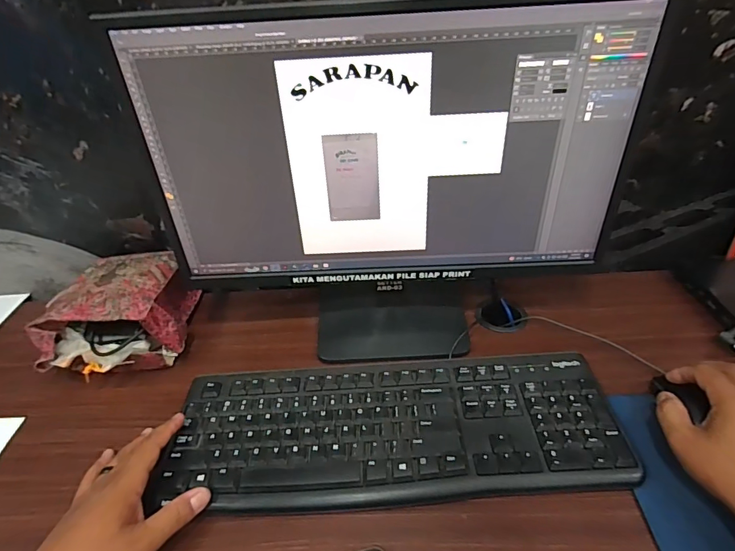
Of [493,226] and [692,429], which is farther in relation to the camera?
[493,226]

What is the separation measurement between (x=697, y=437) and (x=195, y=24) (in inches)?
21.66

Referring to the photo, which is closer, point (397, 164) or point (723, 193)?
point (397, 164)

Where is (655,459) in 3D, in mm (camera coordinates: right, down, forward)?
(263, 168, 395)

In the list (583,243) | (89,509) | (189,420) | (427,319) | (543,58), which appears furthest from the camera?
(427,319)

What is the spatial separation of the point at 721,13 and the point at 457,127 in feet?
1.034

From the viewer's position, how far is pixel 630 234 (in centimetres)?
61.8

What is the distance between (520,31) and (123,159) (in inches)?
19.09

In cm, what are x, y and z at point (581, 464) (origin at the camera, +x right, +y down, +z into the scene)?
(19.0, 16.7, 38.3)

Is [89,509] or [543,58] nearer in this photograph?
[89,509]

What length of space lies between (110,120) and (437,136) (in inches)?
15.59

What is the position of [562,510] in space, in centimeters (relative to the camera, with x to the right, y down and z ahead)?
(16.8, 20.2, 37.2)

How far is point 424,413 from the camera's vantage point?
434 mm

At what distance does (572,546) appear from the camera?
1.155ft

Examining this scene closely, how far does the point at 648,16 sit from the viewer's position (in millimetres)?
370

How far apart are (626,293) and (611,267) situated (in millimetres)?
80

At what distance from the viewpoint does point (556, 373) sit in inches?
18.25

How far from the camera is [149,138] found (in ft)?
1.412

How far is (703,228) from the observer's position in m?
0.603

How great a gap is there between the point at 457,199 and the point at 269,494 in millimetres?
423

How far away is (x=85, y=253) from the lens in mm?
645

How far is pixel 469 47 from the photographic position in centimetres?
38.3

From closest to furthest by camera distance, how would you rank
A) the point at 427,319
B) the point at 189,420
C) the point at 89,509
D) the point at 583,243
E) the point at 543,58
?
the point at 89,509 → the point at 543,58 → the point at 189,420 → the point at 583,243 → the point at 427,319
